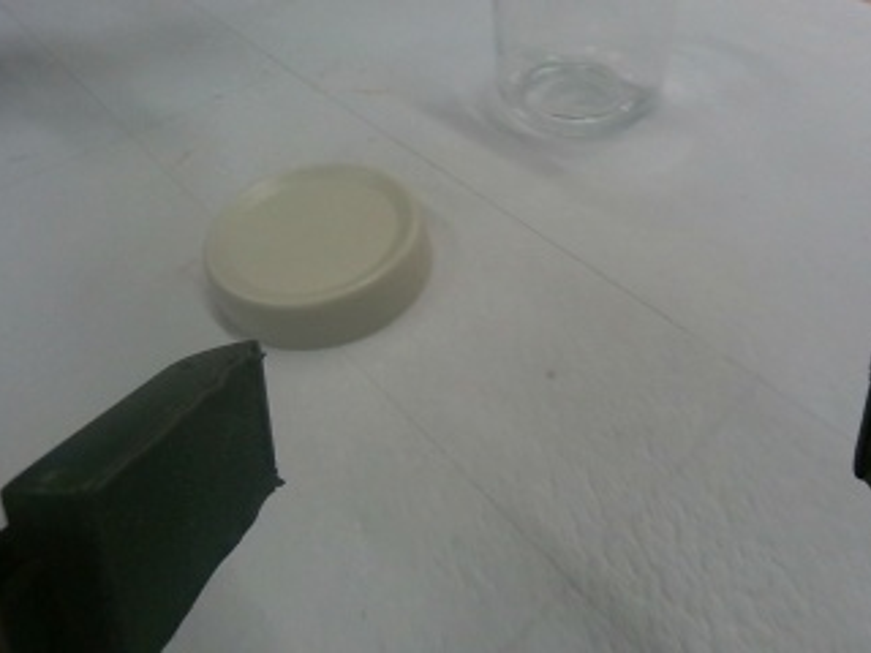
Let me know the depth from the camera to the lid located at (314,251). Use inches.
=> It's about 8.6 inches away.
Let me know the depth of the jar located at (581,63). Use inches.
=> It's about 12.9 inches away.
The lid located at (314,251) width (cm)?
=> I'd say 7.9 centimetres.
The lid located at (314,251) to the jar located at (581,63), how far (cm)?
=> They're about 19.6 centimetres apart.
